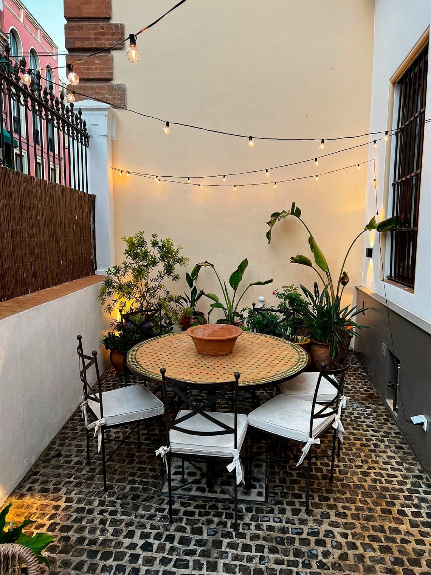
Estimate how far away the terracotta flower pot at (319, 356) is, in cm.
447.7
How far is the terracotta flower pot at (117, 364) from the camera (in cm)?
453.5
